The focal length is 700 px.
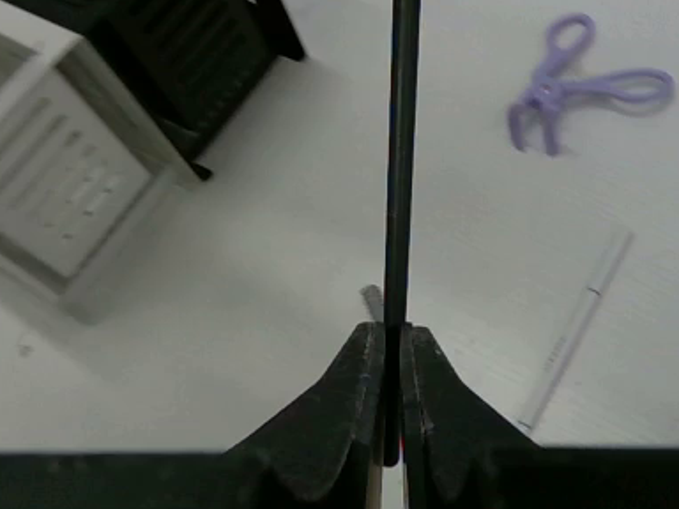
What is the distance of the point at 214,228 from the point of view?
41.0 cm

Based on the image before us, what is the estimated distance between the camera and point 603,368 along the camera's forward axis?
0.315 m

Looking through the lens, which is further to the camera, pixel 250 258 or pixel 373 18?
pixel 373 18

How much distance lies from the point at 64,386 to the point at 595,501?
1.307 feet

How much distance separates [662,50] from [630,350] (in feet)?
0.591

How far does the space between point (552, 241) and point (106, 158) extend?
0.236 meters

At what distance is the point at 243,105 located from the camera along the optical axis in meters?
0.446

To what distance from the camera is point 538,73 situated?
38.1 centimetres

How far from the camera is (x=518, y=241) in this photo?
0.354 m

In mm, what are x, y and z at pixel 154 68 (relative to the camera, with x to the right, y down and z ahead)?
(-95, -97, 366)

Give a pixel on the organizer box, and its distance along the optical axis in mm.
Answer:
(27,175), 336 mm

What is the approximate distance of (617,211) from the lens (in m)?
0.346

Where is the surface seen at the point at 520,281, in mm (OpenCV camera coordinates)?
(91, 14, 345)

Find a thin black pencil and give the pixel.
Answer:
[400, 87]

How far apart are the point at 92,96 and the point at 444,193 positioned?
0.613ft

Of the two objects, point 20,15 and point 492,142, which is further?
point 492,142

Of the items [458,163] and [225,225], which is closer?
[458,163]

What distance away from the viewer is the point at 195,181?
425mm

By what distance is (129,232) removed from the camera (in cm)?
41.8
